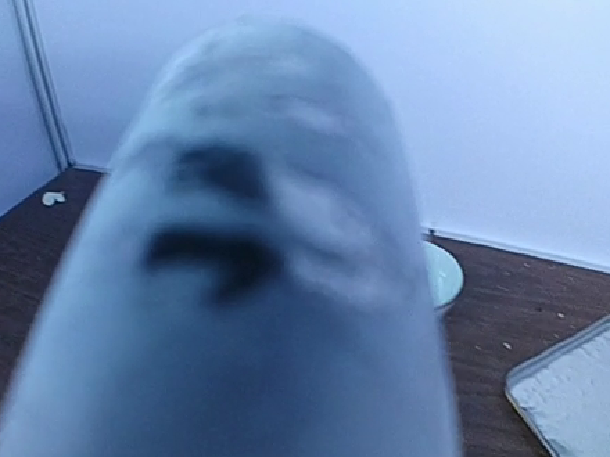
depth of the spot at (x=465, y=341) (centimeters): 44.6
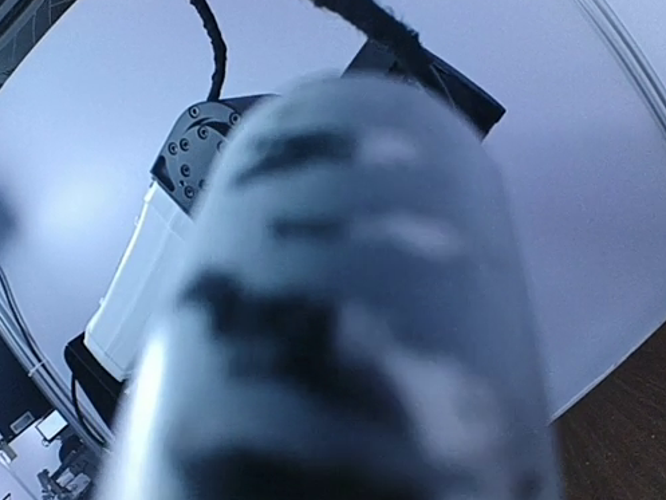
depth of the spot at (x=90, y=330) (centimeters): 32.0
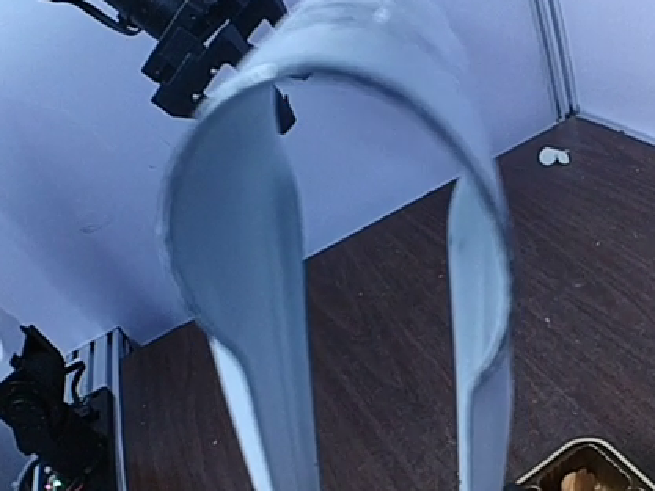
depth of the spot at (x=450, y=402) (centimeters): 40.6
